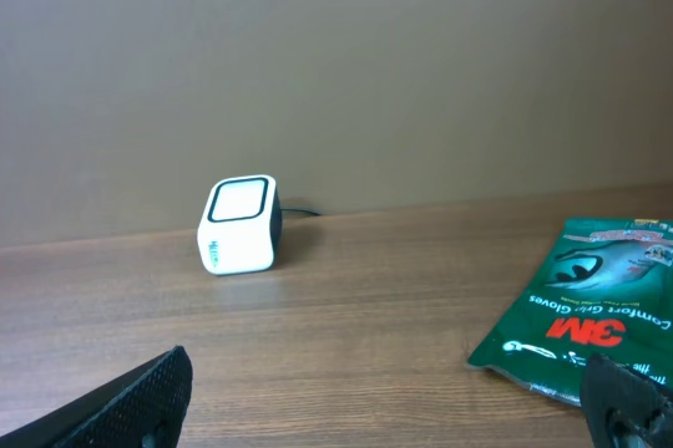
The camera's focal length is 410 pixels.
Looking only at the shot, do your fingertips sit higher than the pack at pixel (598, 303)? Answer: No.
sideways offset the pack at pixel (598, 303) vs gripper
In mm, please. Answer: Looks like 186 millimetres right.
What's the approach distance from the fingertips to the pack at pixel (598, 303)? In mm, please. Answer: Around 223 millimetres forward.
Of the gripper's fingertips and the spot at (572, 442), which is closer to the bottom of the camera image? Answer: The spot at (572, 442) is closer to the bottom edge than the gripper's fingertips.
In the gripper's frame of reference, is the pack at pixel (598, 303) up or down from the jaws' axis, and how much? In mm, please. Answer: Go 141 millimetres down.
